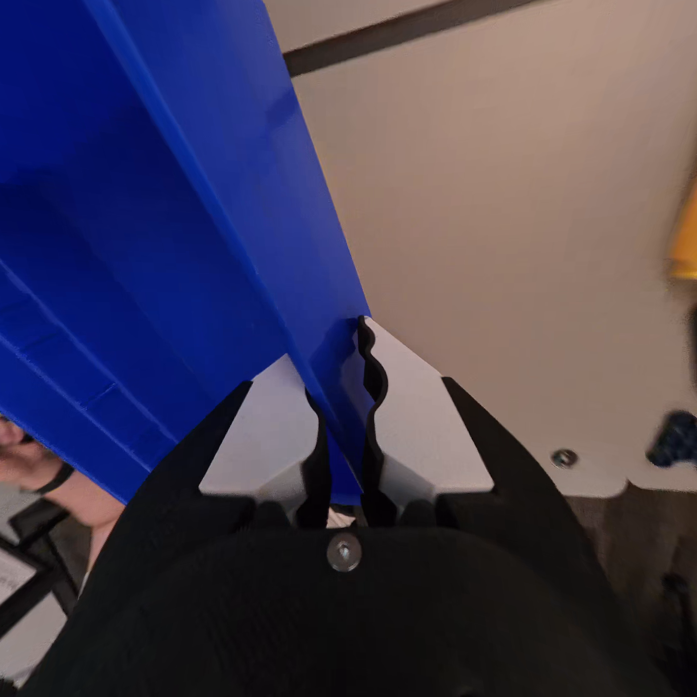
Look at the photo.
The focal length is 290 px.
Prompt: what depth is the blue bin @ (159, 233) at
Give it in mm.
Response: Looks like 187 mm.

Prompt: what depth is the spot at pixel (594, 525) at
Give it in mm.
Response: Looks like 1225 mm.

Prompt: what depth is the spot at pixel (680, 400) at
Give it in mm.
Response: Looks like 382 mm.

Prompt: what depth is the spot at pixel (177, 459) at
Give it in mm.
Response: Looks like 70 mm.

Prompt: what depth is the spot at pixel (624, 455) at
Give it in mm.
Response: Looks like 391 mm.

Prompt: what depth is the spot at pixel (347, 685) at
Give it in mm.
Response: Looks like 38 mm.

